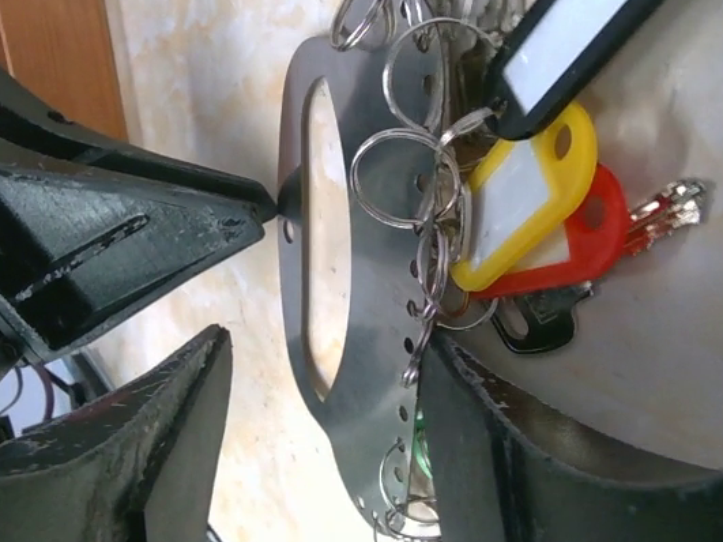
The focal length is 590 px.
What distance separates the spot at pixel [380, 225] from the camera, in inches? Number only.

5.8

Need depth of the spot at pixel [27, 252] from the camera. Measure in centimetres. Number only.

17.9

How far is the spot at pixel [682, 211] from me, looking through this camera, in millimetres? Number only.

97

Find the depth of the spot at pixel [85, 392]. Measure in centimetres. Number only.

51.3

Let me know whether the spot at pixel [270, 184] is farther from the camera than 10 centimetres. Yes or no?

Yes

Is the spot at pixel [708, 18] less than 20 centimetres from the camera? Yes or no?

Yes

